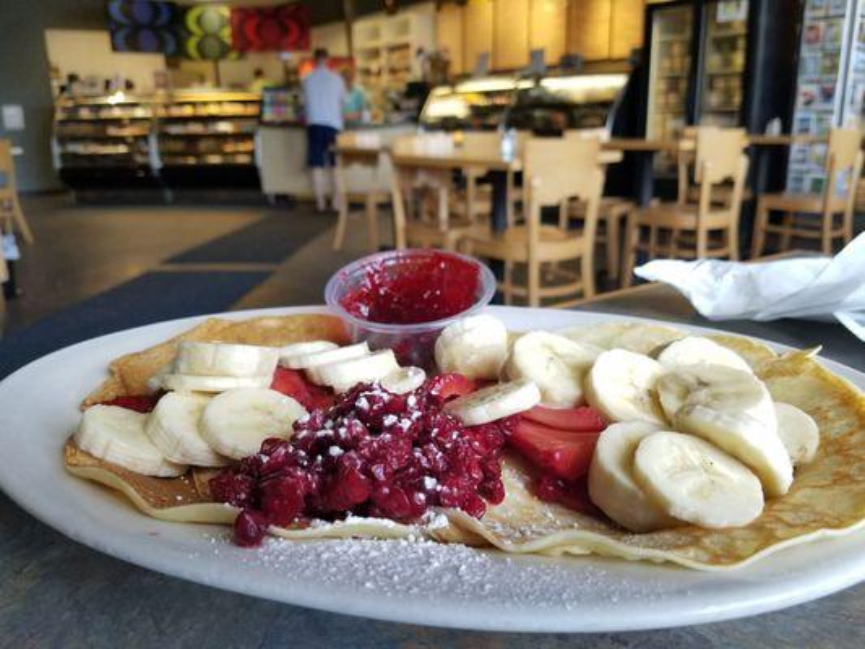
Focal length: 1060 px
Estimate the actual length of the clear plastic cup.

6cm

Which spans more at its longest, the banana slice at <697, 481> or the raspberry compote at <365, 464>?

The raspberry compote

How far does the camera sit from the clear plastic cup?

42cm

